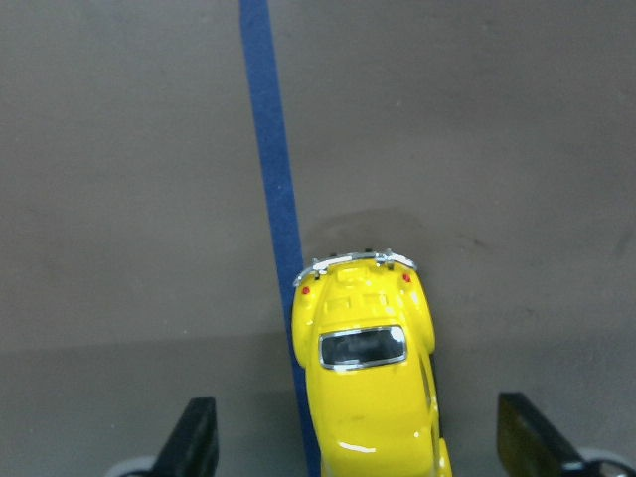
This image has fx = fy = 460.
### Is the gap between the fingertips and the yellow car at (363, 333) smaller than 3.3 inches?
yes

